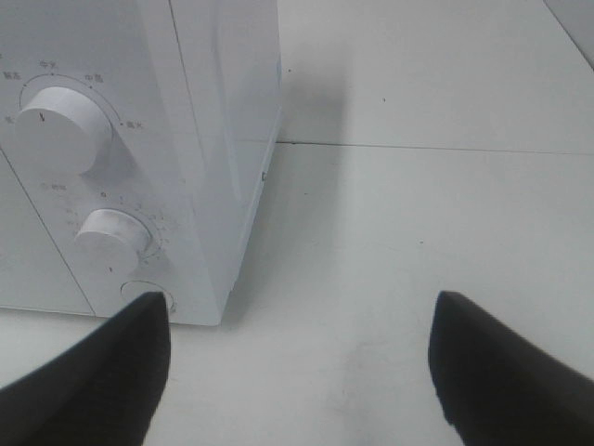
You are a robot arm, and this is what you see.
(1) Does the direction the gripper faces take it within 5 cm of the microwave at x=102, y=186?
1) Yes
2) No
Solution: 2) No
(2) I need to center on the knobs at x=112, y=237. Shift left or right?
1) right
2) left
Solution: 2) left
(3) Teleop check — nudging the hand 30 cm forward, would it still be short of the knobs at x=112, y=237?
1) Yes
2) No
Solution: 2) No
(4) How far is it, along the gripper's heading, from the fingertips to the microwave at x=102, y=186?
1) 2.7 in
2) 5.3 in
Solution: 2) 5.3 in
